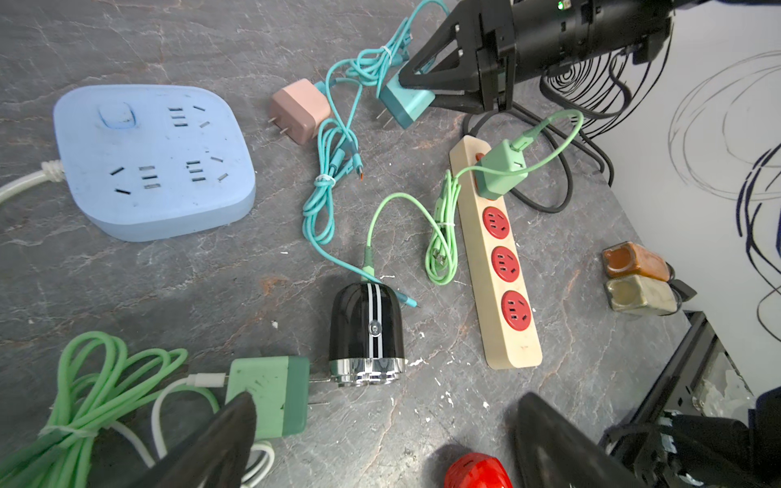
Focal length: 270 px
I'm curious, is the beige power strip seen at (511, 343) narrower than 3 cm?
No
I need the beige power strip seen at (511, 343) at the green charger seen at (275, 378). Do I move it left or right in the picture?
Left
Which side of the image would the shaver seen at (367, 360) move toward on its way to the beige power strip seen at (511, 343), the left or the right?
Right
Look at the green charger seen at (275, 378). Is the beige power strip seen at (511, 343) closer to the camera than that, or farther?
Farther
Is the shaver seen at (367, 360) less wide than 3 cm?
No
